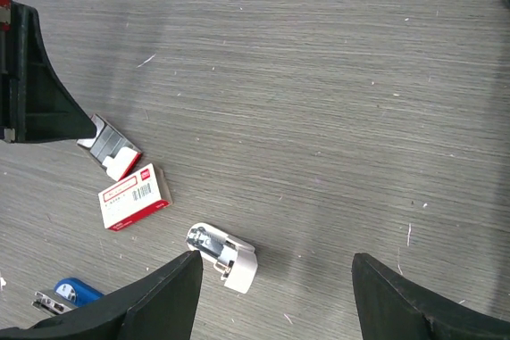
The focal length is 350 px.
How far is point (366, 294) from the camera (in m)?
0.127
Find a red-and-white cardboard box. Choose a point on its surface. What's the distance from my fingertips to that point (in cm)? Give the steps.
Where the fingertips would meet: pixel (275, 260), depth ≈ 14.9 cm
Red-and-white cardboard box: pixel (141, 194), depth ≈ 32.2 cm
Forward = object depth − fingertip depth = 32.2 − 14.9 = 17.3 cm
Right of the fingertips ≈ -12.6 cm
Down from the fingertips ≈ -4.0 cm
Straight-line distance = √(forward² + right² + down²) = √(17.3² + (-12.6)² + (-4.0)²) = 21.8 cm
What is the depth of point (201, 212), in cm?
31.9
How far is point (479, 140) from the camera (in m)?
0.253
